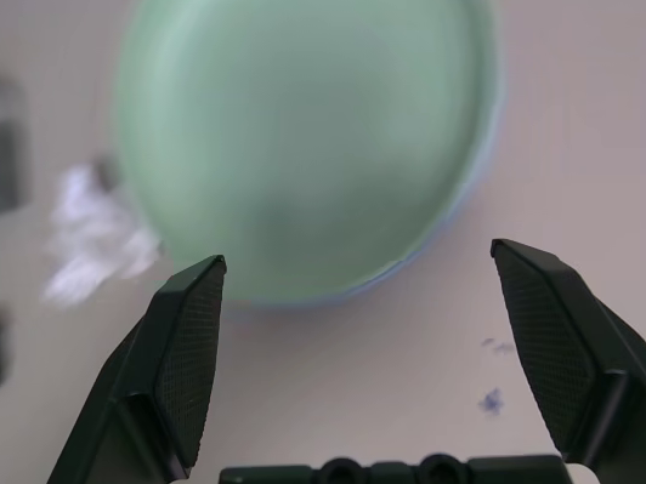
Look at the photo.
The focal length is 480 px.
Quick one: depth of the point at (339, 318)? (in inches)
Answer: 9.1in
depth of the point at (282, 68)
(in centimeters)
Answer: 23.9cm
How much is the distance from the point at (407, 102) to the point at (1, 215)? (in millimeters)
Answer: 273mm
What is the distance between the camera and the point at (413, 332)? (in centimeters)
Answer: 21.8cm
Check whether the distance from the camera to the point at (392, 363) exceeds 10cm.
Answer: Yes
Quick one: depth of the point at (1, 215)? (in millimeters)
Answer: 313mm
